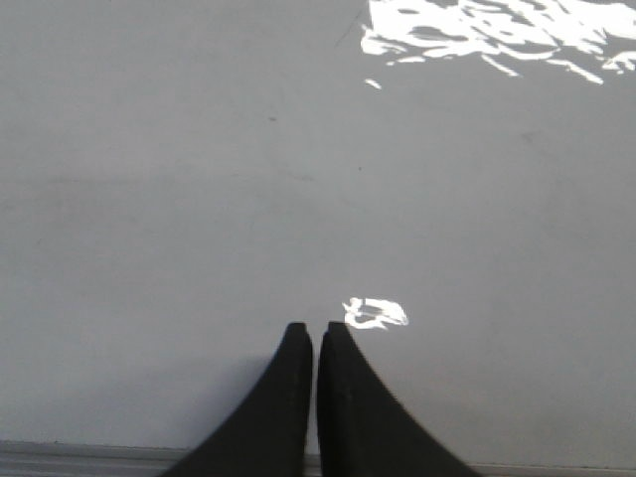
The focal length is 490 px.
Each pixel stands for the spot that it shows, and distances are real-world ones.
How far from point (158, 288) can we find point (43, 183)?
0.049m

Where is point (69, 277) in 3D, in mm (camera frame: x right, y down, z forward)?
(-76, 18, 150)

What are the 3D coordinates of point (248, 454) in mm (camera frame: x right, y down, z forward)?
(-9, 31, 65)

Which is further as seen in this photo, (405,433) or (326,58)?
(326,58)

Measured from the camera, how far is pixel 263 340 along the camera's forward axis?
14.9cm

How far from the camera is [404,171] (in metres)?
0.161

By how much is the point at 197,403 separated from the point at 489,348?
0.302 feet

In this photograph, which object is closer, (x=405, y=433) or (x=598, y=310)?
(x=405, y=433)

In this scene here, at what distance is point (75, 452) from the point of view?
0.147 meters

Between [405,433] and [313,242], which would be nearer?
[405,433]

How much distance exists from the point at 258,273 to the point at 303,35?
81mm

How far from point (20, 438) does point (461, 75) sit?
0.175m

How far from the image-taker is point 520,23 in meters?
0.170

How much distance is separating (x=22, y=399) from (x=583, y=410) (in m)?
0.170

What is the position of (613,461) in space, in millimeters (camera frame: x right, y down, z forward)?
(88, 73, 147)

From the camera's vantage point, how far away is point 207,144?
0.533ft

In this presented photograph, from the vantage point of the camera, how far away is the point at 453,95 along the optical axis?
6.49 inches

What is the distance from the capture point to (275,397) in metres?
0.080

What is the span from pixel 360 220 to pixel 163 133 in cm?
6.9

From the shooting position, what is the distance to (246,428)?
71 mm

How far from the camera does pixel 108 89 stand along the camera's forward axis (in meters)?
0.161
